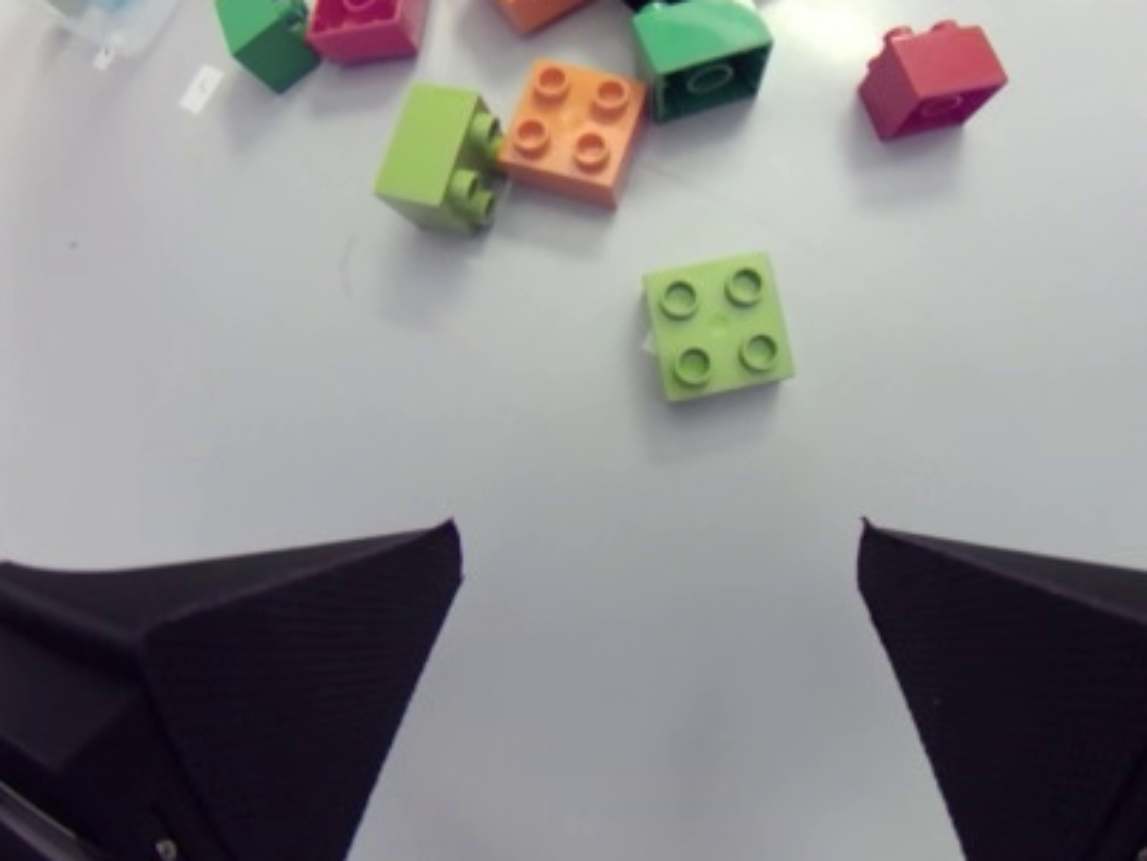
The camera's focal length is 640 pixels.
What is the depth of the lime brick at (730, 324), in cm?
15.5
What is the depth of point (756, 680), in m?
0.168
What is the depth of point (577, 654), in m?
0.169
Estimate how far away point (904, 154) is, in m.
0.174
